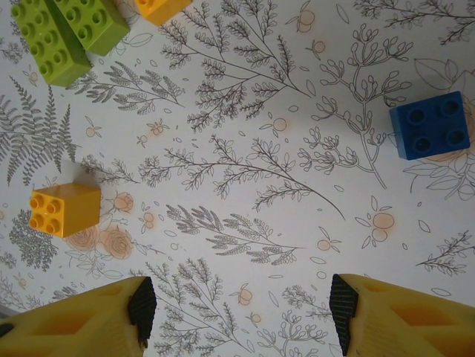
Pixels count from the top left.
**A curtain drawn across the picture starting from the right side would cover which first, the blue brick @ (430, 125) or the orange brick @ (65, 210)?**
The blue brick.

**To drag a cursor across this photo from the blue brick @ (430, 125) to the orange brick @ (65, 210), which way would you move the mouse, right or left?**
Left.

